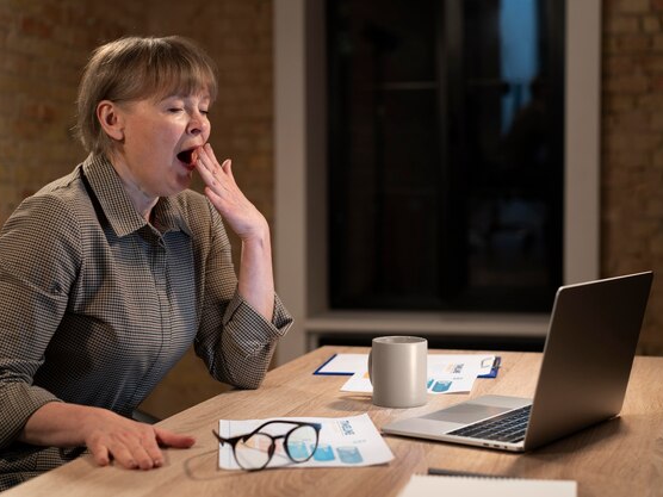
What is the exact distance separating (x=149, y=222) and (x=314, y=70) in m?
2.38

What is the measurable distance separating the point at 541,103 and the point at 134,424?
3.18m

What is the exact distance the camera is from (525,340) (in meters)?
4.09

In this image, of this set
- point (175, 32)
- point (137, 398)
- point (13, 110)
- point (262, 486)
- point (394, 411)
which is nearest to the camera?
point (262, 486)

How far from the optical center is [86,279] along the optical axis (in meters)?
1.80

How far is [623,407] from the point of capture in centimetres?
176

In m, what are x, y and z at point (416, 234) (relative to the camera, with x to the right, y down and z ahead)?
(0.38, -0.06, 4.44)

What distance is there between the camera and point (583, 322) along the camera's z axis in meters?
1.43

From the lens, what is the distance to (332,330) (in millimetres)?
4246

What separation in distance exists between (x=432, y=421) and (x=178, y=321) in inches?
23.9

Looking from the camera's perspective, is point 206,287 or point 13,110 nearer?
point 206,287

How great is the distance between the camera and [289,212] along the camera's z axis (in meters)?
4.21

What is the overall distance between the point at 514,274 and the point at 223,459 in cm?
312

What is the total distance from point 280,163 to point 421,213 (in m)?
0.69

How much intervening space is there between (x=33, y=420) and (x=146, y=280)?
41 cm

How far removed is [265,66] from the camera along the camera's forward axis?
436 cm

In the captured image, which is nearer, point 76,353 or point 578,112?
point 76,353

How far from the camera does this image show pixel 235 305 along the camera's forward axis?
2.03m

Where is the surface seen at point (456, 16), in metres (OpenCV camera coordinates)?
(0.54, -1.01, 4.27)

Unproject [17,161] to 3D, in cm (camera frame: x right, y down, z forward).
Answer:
(-117, -32, 366)

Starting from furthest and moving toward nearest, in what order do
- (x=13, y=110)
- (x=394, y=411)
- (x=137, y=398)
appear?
(x=13, y=110), (x=137, y=398), (x=394, y=411)

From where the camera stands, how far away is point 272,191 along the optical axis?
438 cm
